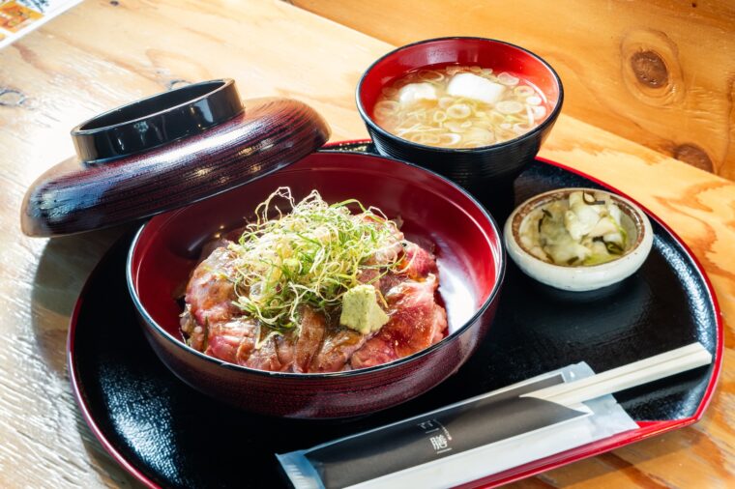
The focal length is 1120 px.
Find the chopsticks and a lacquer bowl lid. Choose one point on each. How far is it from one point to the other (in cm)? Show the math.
Chopsticks: at (626, 375), depth ≈ 47.4 cm
Lacquer bowl lid: at (168, 158), depth ≈ 48.4 cm
Difference in the image plane ≈ 21.7 cm
Depth difference = 48.4 − 47.4 = 1.0 cm
Straight-line distance = √(difference in the image plane² + depth difference²) = √(21.7² + 1.0²) = 21.7 cm
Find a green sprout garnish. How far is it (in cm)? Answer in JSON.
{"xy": [308, 256], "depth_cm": 49.3}
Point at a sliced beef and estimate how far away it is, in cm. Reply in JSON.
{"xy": [314, 326], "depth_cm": 47.2}
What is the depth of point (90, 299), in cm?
52.3
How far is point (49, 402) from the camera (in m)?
0.493
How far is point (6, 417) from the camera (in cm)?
48.7
